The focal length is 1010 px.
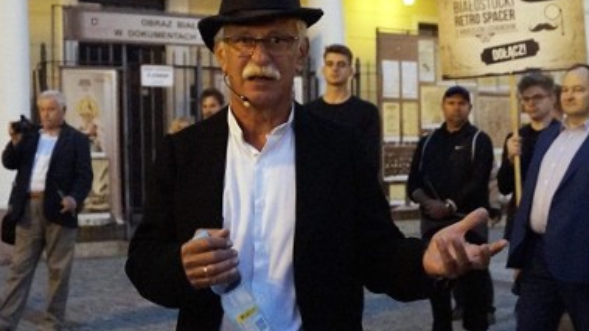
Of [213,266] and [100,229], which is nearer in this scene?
[213,266]

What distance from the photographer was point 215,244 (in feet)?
7.50

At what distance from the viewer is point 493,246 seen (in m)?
2.62

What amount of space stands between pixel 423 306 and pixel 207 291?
726cm

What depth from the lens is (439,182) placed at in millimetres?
7515

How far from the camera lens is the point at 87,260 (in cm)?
1274

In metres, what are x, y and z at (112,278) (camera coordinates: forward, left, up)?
(11.19, 2.02, -1.27)

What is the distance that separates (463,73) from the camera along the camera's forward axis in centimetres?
831

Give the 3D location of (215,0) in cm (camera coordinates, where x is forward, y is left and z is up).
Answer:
(1662, 131, 273)

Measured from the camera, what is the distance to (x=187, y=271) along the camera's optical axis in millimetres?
2303

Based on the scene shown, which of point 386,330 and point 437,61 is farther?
point 437,61

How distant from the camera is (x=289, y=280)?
2557 millimetres

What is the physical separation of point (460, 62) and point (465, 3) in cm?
47

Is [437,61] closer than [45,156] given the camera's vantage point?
No

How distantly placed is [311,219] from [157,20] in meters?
12.0

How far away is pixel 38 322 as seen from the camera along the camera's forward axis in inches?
339

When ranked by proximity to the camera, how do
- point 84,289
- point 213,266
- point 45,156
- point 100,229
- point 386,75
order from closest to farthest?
point 213,266 → point 45,156 → point 84,289 → point 100,229 → point 386,75

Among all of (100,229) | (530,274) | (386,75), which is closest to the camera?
(530,274)

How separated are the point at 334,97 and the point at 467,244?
4.82 metres

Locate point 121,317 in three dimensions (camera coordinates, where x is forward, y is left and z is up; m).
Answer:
(8.82, 1.51, -1.33)

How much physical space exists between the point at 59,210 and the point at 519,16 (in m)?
3.89

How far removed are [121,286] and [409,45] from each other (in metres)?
7.61

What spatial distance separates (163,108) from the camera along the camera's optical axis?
14.3 metres
